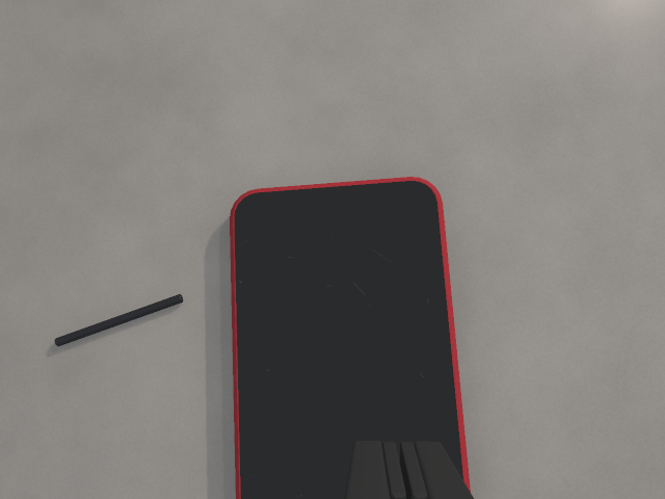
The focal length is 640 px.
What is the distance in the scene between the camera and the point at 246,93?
24.1 centimetres

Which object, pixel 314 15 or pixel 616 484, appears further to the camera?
pixel 314 15

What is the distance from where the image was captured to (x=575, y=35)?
0.774 ft

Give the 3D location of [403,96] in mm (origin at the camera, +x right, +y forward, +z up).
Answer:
(26, 236, 56)

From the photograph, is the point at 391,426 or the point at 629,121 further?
the point at 629,121

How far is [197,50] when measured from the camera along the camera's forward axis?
246 mm

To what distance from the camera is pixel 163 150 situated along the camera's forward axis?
0.238m

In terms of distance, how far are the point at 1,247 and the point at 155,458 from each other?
3.79 inches

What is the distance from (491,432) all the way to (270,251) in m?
0.094

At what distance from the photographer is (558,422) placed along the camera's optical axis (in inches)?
8.20

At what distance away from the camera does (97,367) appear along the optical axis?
0.732 ft

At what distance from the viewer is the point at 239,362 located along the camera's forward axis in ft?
0.694

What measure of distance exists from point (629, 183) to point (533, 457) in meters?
0.098

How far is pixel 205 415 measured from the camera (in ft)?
0.712

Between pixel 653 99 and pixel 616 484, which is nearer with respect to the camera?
pixel 616 484

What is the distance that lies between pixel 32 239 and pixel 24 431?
68 mm

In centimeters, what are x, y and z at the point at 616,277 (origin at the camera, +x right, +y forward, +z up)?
(9.5, 21.7, -0.9)

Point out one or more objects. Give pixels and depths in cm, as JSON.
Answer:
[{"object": "phone", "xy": [339, 332], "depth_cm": 21.1}]
